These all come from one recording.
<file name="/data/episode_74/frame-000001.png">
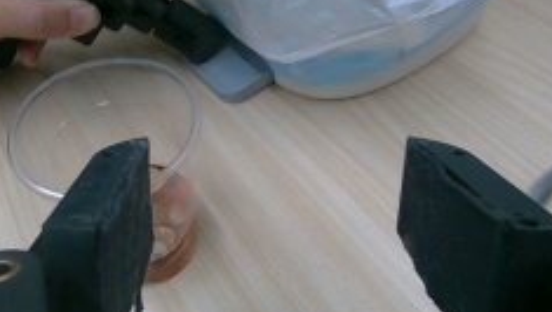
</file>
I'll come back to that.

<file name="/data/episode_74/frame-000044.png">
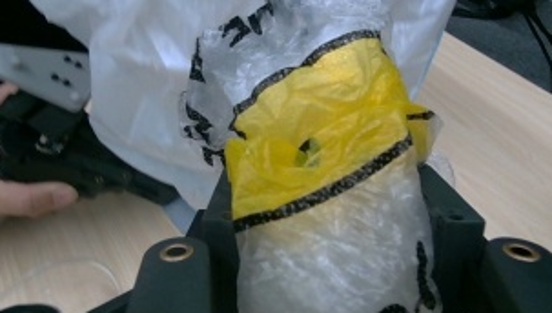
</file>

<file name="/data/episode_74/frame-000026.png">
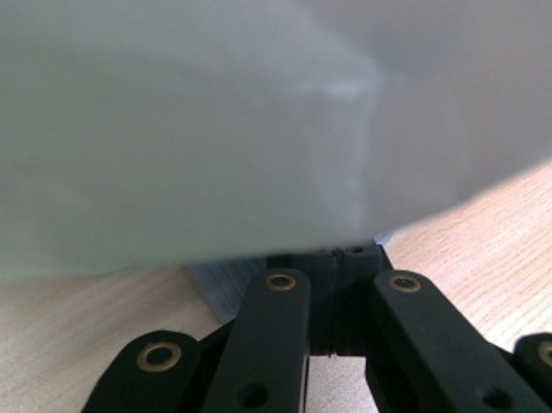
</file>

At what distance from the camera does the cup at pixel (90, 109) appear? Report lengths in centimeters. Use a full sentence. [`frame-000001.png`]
From the lens, the cup at pixel (90, 109) is about 31.1 cm away.

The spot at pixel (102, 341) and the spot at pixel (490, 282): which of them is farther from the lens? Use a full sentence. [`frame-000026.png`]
Ranking the spot at pixel (102, 341) and the spot at pixel (490, 282) by depth, the farther comes out as the spot at pixel (490, 282).

